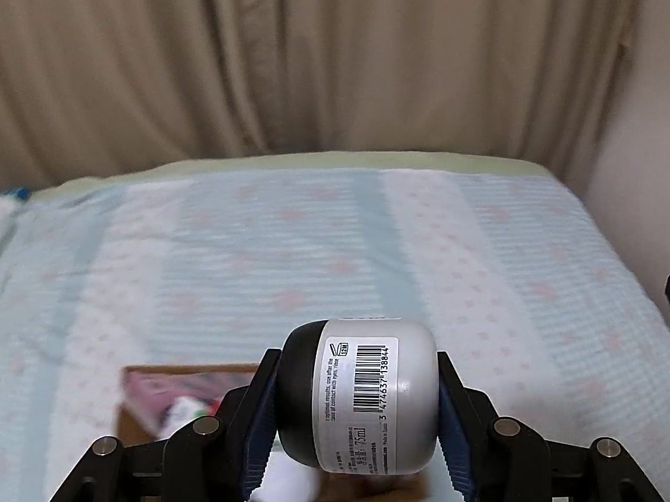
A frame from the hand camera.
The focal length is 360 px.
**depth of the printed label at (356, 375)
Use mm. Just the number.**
96

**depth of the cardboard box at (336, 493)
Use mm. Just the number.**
349

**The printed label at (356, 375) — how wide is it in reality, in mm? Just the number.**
23

